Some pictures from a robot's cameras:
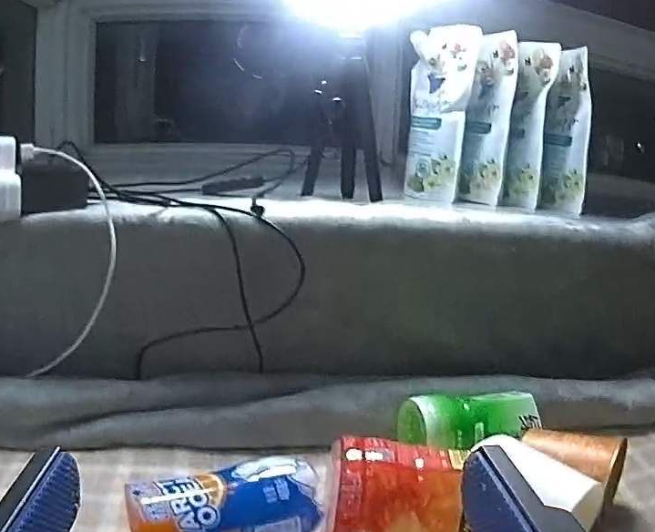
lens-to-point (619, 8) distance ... 1296 mm
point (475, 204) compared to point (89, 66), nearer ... point (475, 204)
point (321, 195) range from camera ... 583 mm
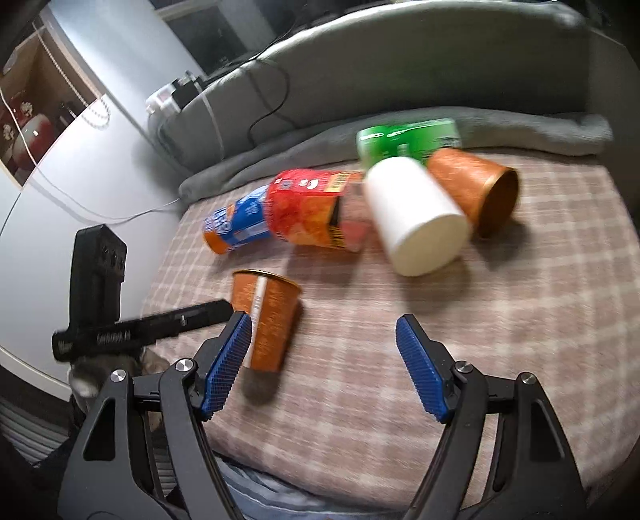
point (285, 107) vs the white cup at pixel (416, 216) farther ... point (285, 107)
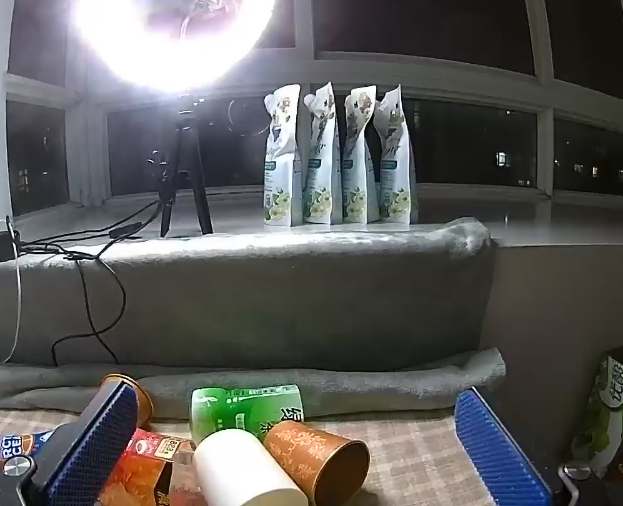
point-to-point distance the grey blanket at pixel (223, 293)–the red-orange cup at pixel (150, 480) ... 236 mm
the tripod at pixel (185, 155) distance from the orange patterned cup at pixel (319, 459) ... 412 mm
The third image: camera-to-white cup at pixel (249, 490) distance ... 241 mm
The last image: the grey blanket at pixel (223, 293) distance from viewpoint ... 442 mm
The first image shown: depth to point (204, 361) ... 501 mm
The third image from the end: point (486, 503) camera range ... 100 mm
